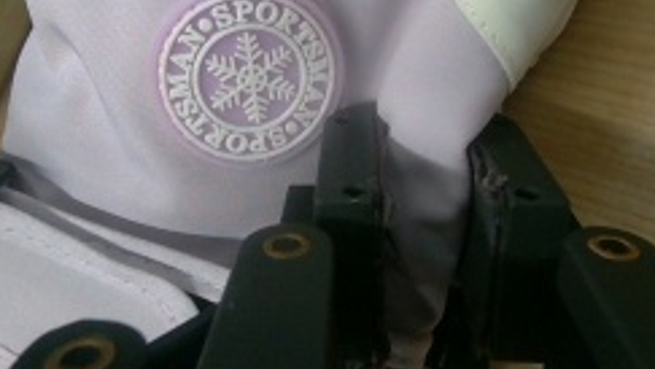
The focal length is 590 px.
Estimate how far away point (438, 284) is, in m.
0.090
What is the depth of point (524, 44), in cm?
8.7
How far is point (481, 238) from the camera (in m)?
0.083
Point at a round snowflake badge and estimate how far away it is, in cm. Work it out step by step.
Position in the image: (249, 60)
Edge pixels: (162, 96), (334, 53)
Apparent size = sqrt((334 - 162)^2 + (96 - 53)^2) = 177 px
Real size ≈ 2.8 cm
Depth = focal length * real size / apparent size = 590 * 2.8 / 177 = 9.3 cm
